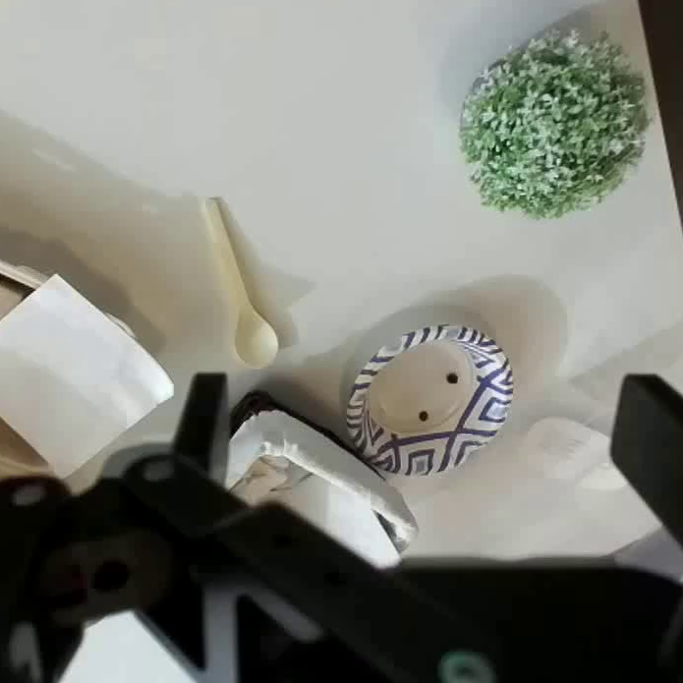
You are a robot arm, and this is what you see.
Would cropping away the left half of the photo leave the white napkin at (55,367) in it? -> no
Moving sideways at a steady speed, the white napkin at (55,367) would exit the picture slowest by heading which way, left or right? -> right
